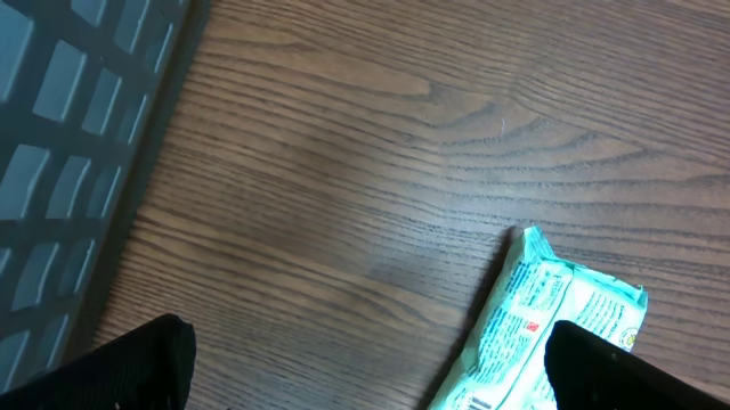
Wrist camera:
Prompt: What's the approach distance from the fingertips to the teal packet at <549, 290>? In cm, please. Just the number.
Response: 7.6

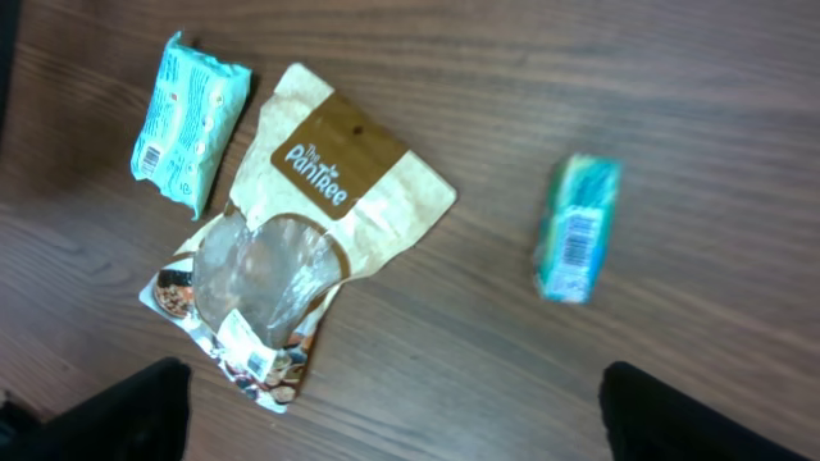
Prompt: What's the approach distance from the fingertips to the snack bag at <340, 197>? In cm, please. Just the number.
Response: 17.6

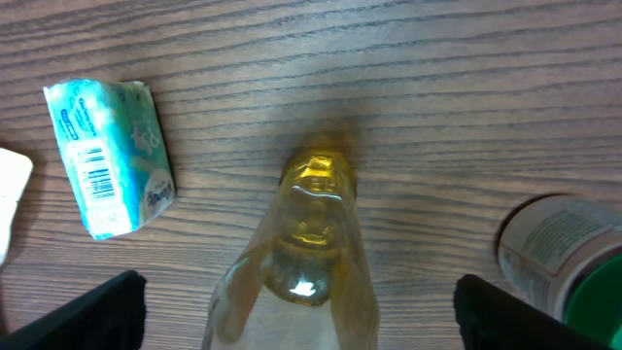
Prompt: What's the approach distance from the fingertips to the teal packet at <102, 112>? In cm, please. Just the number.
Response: 7.0

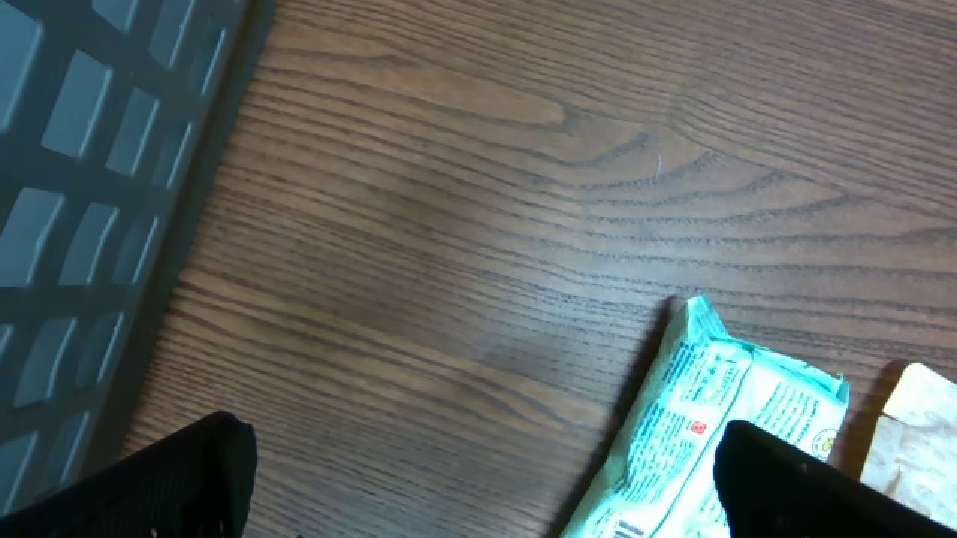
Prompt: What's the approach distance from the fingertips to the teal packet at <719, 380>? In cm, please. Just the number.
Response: 7.6

